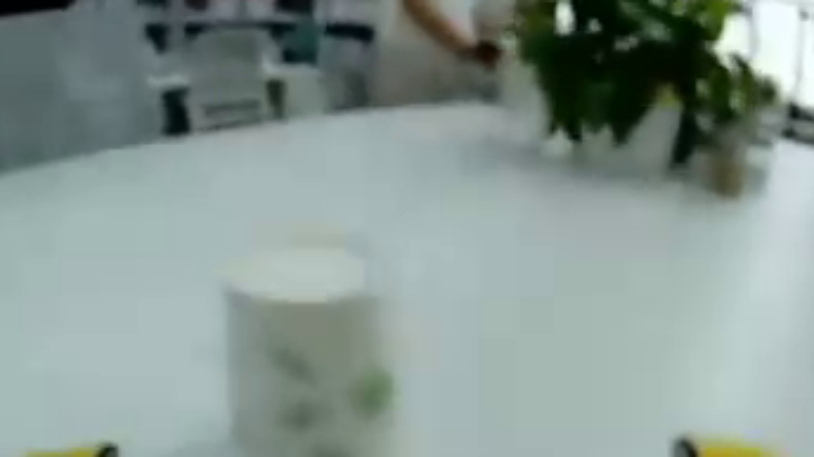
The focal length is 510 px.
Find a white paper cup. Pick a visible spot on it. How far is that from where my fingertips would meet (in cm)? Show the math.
Where the fingertips would meet: at (367, 428), depth: about 12.4 cm
White paper cup: at (308, 372), depth: about 14.2 cm
Ahead = object depth - fingertip depth = 14.2 - 12.4 = 1.8 cm
Right of the fingertips: about -1.7 cm
Down from the fingertips: about -1.0 cm
Total distance = sqrt(ahead^2 + right^2 + down^2) = sqrt(1.8^2 + (-1.7)^2 + (-1.0)^2) = 2.7 cm
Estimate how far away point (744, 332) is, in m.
0.263
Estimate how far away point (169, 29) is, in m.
4.404
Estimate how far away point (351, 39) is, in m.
5.815
